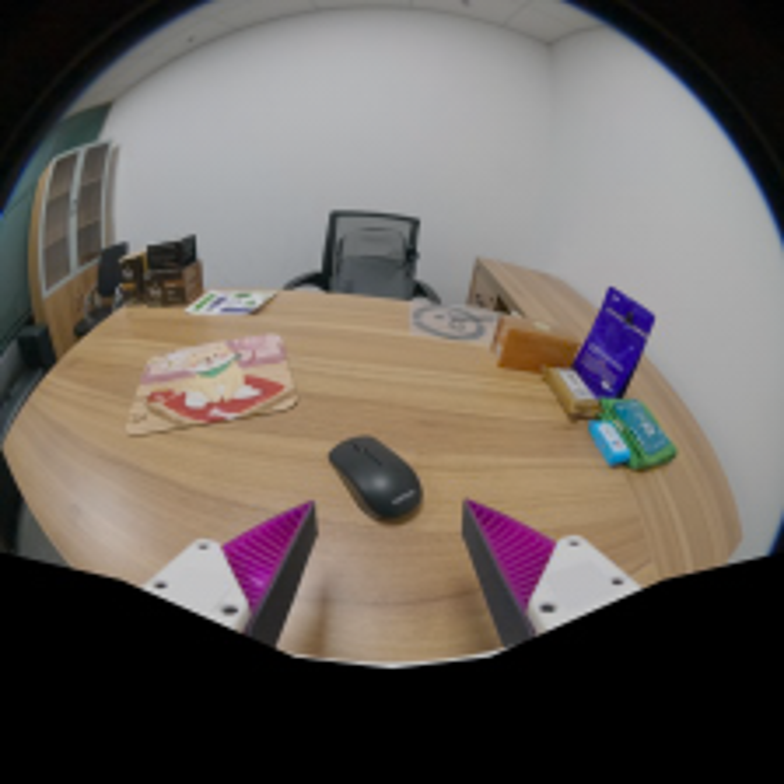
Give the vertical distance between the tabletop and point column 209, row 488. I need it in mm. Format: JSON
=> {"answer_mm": 0}
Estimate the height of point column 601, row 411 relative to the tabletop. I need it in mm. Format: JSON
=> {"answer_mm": 17}
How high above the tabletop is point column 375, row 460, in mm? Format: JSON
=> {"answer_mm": 30}
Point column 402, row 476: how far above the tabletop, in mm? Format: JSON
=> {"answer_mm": 32}
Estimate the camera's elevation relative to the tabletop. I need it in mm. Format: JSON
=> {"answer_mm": 262}
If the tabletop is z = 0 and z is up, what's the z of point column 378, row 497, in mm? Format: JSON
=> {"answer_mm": 25}
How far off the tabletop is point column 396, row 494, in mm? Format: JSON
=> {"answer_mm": 28}
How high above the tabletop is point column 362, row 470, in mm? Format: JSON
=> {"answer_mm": 28}
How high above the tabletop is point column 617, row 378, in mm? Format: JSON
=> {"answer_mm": 57}
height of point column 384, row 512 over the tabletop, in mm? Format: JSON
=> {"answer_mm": 16}
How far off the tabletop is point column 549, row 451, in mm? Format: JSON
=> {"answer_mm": 0}
